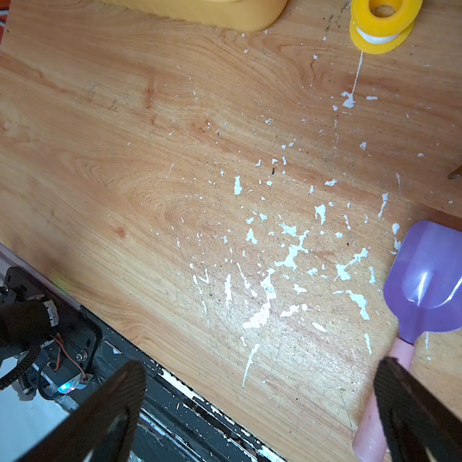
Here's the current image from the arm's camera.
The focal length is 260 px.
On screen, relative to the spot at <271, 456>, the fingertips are higher.
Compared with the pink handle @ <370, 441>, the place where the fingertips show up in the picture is higher.
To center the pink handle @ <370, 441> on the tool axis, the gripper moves 93 mm to the right and 166 mm down.
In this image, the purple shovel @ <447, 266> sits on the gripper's right.
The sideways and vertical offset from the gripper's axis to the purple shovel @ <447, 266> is 159 mm to the right and 42 mm down.
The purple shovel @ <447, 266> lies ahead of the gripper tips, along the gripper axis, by 123 mm.
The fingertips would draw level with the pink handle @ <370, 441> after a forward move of 59 mm.
